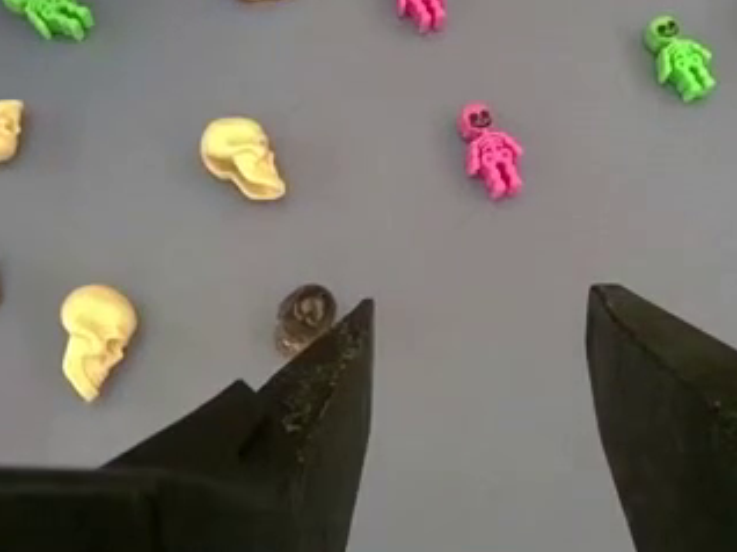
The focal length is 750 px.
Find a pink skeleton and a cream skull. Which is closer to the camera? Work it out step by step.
Pink skeleton: at (492, 151), depth ~ 26.4 cm
Cream skull: at (100, 321), depth ~ 22.6 cm
Comparison: 22.6 < 26.4
Closer to the camera: cream skull
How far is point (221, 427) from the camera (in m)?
0.065
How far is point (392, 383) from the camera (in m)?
0.240
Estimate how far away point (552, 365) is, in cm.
24.6
